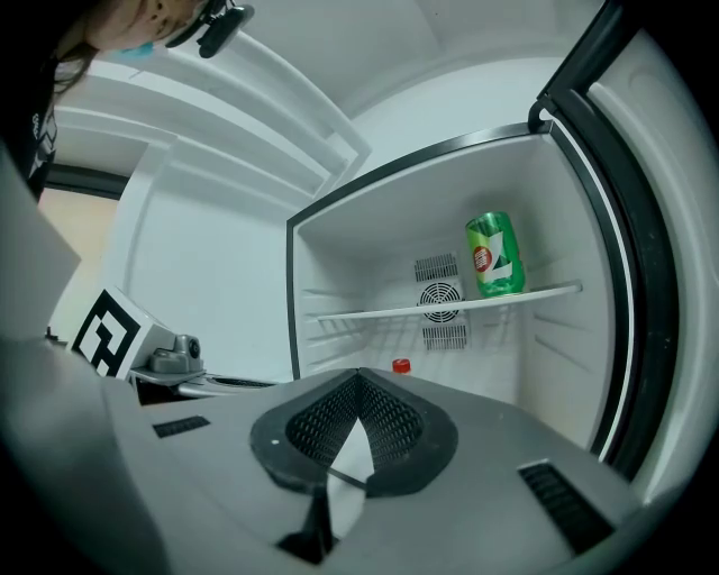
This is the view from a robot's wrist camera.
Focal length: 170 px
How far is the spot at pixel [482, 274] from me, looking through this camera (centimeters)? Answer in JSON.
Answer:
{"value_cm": 19.4}
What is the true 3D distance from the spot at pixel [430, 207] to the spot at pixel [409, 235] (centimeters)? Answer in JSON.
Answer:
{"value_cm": 9.3}
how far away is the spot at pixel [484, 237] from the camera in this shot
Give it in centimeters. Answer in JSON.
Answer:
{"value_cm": 18.3}
